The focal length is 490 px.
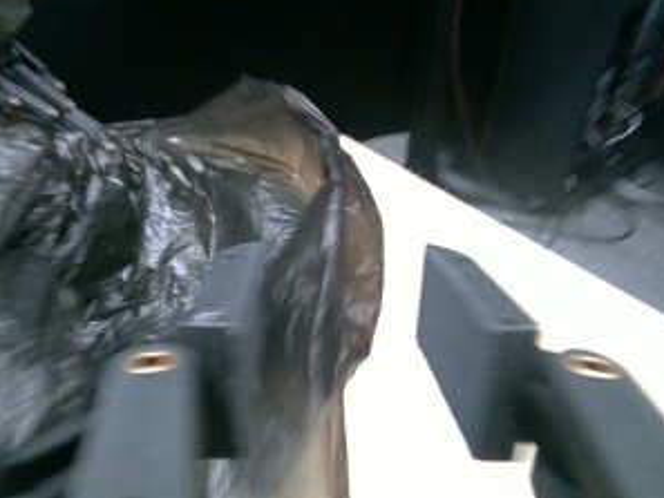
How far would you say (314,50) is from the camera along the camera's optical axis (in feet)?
4.451

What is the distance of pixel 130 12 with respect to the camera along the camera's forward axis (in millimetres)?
1017

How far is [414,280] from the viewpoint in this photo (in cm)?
48.0

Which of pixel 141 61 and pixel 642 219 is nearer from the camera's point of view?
pixel 141 61

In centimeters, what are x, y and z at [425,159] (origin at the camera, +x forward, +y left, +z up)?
(174.8, -32.8, 31.7)

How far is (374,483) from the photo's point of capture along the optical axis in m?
0.326

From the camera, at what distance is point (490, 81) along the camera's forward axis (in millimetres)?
1568

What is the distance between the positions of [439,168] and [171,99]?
1.040 metres

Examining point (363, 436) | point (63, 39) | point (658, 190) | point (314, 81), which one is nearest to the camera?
point (363, 436)

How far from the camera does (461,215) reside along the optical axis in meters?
0.567

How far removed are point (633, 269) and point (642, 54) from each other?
76.0cm

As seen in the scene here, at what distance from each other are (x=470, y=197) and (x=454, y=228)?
1.377m

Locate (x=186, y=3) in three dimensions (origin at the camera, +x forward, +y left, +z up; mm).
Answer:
(1076, 332, 562)

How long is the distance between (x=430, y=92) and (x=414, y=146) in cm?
20.1

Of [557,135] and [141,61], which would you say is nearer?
[141,61]

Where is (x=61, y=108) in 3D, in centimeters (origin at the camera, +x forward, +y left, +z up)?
(32.5, 19.0, 9.9)

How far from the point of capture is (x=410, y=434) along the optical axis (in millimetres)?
354

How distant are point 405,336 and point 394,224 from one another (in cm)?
16.2

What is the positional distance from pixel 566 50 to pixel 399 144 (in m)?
0.584

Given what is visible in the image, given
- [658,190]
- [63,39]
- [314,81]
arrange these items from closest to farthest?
[63,39], [314,81], [658,190]

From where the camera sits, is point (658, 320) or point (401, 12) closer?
point (658, 320)

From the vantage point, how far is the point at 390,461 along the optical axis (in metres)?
0.338

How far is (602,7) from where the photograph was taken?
132.6 centimetres
